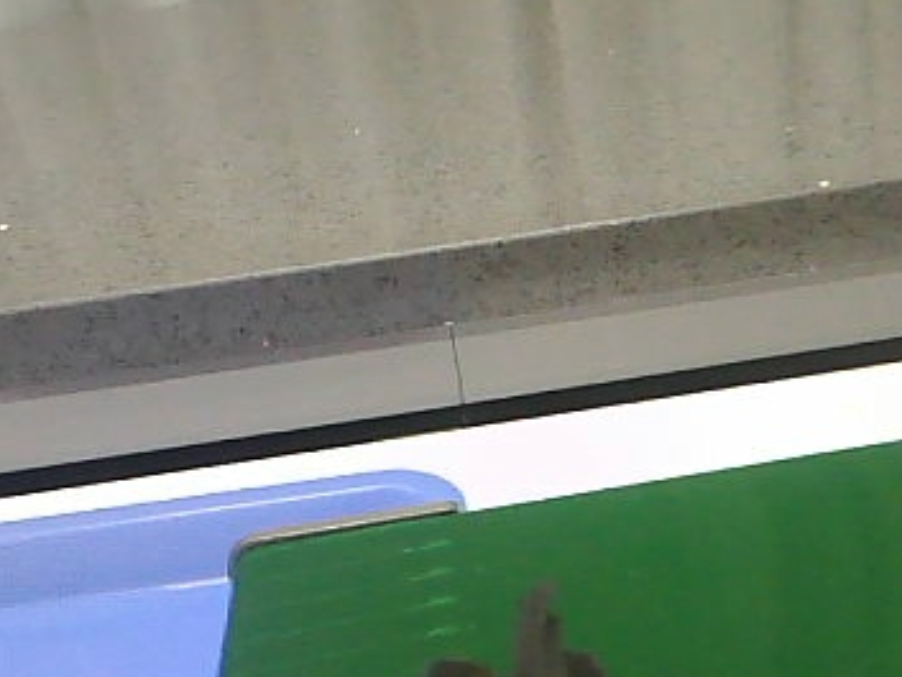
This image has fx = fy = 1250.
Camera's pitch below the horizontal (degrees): 27
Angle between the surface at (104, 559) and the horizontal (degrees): 78
